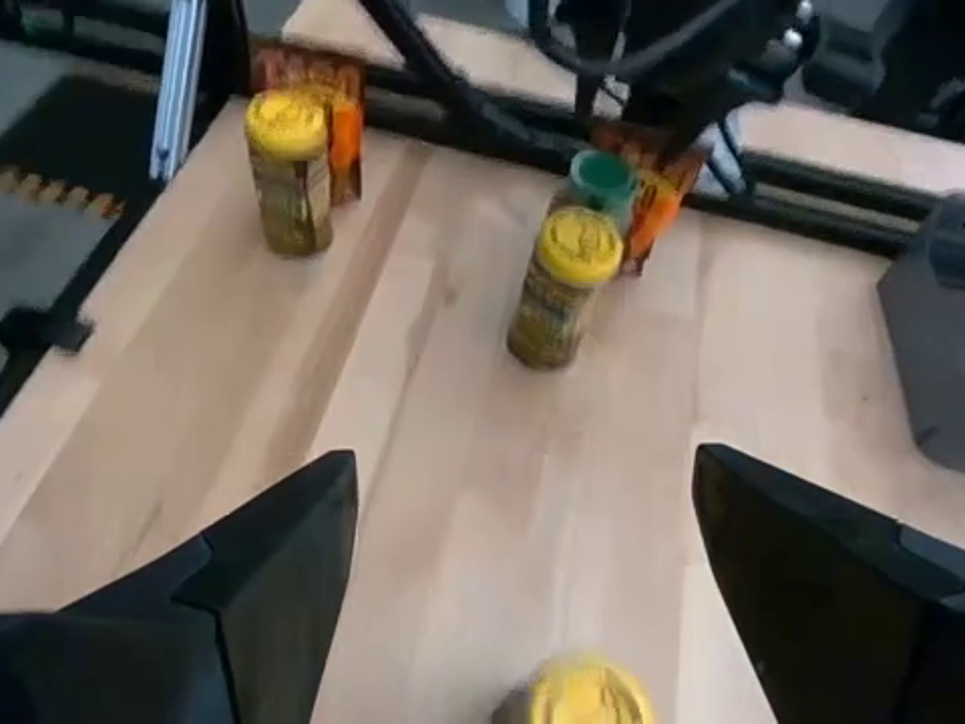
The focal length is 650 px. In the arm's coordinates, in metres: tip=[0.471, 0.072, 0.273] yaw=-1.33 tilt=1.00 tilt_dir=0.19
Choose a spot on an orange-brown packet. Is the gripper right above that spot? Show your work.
Orange-brown packet: pixel (286, 63)
Where the gripper would land: (435, 718)
Error right in the picture ≈ -0.114 m
Error up in the picture ≈ 0.366 m
Picture right, in the arm's axes = (cos(yaw), sin(yaw)) = (cos(-1.33), sin(-1.33)) = (0.238, -0.971)
Picture up, in the arm's axes = (-sin(yaw), cos(yaw)) = (0.971, 0.238)
Move = error right × picture right + error up × picture up = -0.114 × (0.238, -0.971) + 0.366 × (0.971, 0.238) = (0.328, 0.198) m
Goal = tip + move = (0.471, 0.072) + (0.328, 0.198) = (0.799, 0.270) m
Length of the move = √(0.328² + 0.198²) = 0.383 m
Lined up (within 0.02 m)? 0.383 ≥ 0.02, so no
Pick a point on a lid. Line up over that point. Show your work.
Lid: pixel (582, 248)
Where the gripper would land: (435, 718)
Error right in the picture ≈ 0.071 m
Error up in the picture ≈ 0.219 m
Picture right, in the arm's axes = (cos(yaw), sin(yaw)) = (cos(-1.33), sin(-1.33)) = (0.238, -0.971)
Picture up, in the arm's axes = (-sin(yaw), cos(yaw)) = (0.971, 0.238)
Move = error right × picture right + error up × picture up = 0.071 × (0.238, -0.971) + 0.219 × (0.971, 0.238) = (0.230, -0.017) m
Goal = tip + move = (0.471, 0.072) + (0.230, -0.017) = (0.701, 0.055) m
Length of the move = √(0.230² + (-0.017)²) = 0.231 m
Lined up to begin with (within 0.02 m)? 0.231 ≥ 0.02, so no
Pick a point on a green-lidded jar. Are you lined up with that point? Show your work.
Green-lidded jar: pixel (600, 188)
Where the gripper would land: (435, 718)
Error right in the picture ≈ 0.087 m
Error up in the picture ≈ 0.269 m
Picture right, in the arm's axes = (cos(yaw), sin(yaw)) = (cos(-1.33), sin(-1.33)) = (0.238, -0.971)
Picture up, in the arm's axes = (-sin(yaw), cos(yaw)) = (0.971, 0.238)
Move = error right × picture right + error up × picture up = 0.087 × (0.238, -0.971) + 0.269 × (0.971, 0.238) = (0.282, -0.020) m
Goal = tip + move = (0.471, 0.072) + (0.282, -0.020) = (0.753, 0.052) m
Length of the move = √(0.282² + (-0.020)²) = 0.283 m
Lined up (within 0.02 m)? 0.283 ≥ 0.02, so no
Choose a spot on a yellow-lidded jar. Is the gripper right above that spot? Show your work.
Yellow-lidded jar: pixel (286, 127)
Where the gripper would land: (435, 718)
Error right in the picture ≈ -0.104 m
Error up in the picture ≈ 0.301 m
Picture right, in the arm's axes = (cos(yaw), sin(yaw)) = (cos(-1.33), sin(-1.33)) = (0.238, -0.971)
Picture up, in the arm's axes = (-sin(yaw), cos(yaw)) = (0.971, 0.238)
Move = error right × picture right + error up × picture up = -0.104 × (0.238, -0.971) + 0.301 × (0.971, 0.238) = (0.268, 0.173) m
Goal = tip + move = (0.471, 0.072) + (0.268, 0.173) = (0.739, 0.245) m
Length of the move = √(0.268² + 0.173²) = 0.319 m
Lined up (within 0.02 m)? 0.319 ≥ 0.02, so no
